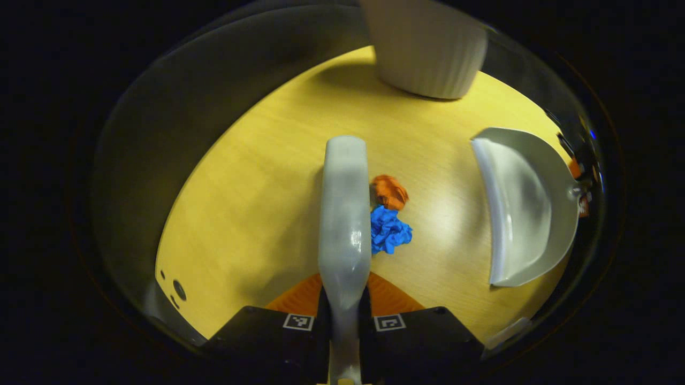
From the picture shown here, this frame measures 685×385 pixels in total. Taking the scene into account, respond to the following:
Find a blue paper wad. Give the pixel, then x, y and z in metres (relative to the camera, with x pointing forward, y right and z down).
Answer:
[389,231], at (0.139, 0.041, 0.035)

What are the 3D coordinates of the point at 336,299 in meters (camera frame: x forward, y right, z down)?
(0.093, -0.004, 0.077)

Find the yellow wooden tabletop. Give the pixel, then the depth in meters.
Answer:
(257, 186), 0.203 meters

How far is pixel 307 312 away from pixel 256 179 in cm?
19.0

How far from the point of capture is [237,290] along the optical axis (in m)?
0.16

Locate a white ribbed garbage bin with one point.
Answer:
(426, 47)

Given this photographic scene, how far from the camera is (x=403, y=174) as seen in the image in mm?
181

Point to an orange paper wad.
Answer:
(390,191)

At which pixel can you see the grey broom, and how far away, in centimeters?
(344, 213), 11.4 centimeters

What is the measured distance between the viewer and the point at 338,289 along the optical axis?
96 millimetres

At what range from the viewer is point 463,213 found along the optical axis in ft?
0.51

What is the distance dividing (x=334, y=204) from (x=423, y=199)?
0.10m

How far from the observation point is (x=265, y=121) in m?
0.25

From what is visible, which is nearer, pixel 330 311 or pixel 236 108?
pixel 330 311

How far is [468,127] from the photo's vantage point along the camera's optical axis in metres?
0.18

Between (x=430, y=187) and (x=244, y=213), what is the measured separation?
0.739ft

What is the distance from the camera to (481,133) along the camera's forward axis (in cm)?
17.5

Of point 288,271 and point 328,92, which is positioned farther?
point 328,92

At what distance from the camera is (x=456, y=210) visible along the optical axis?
157 mm

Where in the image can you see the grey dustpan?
(527, 206)

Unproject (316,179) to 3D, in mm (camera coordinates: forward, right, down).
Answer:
(195, -30, -22)

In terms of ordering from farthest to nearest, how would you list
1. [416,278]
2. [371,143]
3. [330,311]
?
1. [371,143]
2. [416,278]
3. [330,311]

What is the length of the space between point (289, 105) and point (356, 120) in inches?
5.24
